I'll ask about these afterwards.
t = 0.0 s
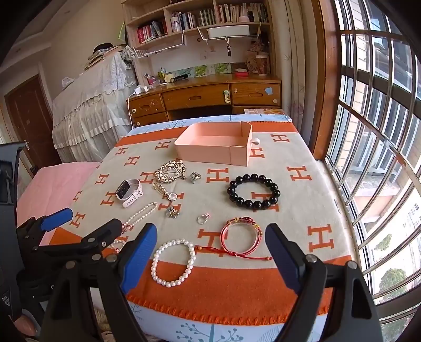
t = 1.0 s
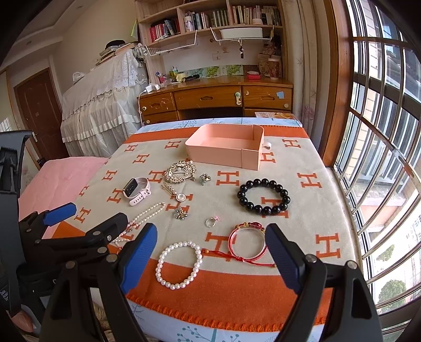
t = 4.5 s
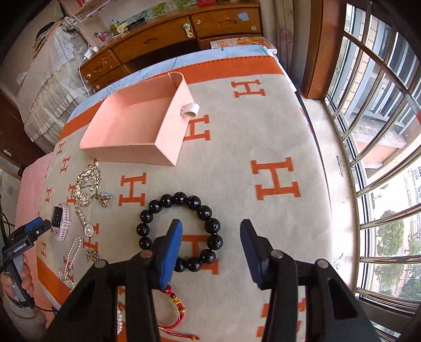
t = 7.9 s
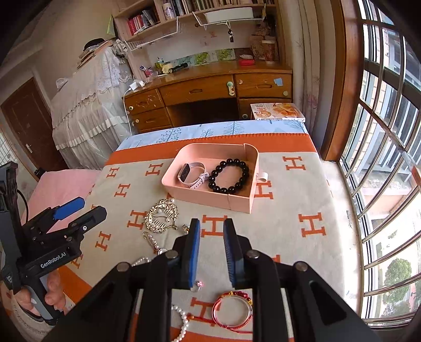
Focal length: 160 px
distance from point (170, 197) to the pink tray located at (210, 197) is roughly 4 inches
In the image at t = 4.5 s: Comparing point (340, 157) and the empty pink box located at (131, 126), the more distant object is point (340, 157).
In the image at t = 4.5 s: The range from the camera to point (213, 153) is 7 inches.
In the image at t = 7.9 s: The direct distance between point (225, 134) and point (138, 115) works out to 38 inches.
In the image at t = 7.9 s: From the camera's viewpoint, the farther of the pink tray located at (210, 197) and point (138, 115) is point (138, 115).
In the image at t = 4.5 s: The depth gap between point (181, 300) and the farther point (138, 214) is 2 inches.
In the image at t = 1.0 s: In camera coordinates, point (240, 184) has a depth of 12 inches.
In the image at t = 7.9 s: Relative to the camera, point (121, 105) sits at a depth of 42 inches.
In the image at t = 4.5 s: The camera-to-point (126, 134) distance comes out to 9 inches.
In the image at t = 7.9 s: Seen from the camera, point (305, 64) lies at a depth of 23 inches.
